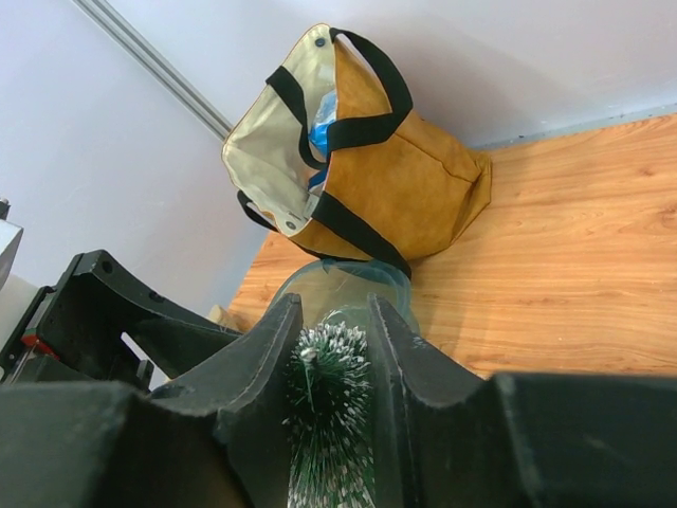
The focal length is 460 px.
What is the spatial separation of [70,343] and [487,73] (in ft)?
2.00

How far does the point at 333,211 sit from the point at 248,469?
0.43 m

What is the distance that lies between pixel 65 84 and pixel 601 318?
0.89m

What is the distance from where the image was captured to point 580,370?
44.2 centimetres

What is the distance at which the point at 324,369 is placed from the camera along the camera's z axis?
126 millimetres

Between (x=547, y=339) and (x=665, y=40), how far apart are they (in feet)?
1.18

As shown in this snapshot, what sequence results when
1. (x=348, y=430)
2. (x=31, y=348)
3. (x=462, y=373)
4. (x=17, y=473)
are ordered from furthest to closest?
(x=31, y=348), (x=348, y=430), (x=462, y=373), (x=17, y=473)

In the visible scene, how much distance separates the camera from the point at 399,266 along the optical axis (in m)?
0.57

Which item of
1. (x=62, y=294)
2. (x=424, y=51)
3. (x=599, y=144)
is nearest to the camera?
(x=62, y=294)

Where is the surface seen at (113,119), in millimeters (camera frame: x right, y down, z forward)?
(-420, -252, 836)

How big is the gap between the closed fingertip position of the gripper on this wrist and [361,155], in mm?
393

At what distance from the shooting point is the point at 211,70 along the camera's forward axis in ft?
2.80

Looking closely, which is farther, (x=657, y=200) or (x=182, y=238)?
(x=182, y=238)

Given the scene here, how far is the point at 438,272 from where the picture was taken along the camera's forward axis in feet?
2.07

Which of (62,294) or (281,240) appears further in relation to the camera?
(281,240)

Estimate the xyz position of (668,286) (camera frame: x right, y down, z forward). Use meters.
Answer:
(0.317, 0.031, 0.436)

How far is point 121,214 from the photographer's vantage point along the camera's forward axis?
33.09 inches

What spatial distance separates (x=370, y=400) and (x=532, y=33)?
586 millimetres

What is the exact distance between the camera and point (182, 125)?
92.9 centimetres

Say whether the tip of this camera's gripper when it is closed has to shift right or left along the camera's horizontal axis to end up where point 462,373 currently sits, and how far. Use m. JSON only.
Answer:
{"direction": "right", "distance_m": 0.031}

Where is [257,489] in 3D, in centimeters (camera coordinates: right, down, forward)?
(-1.4, 4.1, 7.9)

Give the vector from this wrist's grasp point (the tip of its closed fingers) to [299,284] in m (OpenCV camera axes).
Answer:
(-0.050, 0.028, 0.534)

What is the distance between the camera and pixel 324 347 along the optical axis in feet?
0.43

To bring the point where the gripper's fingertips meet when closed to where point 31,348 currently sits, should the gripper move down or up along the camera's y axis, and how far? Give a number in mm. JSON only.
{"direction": "down", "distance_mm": 27}

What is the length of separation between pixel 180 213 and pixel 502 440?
94.8cm

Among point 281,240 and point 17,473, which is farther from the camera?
point 281,240

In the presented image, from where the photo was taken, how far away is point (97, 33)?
0.82m
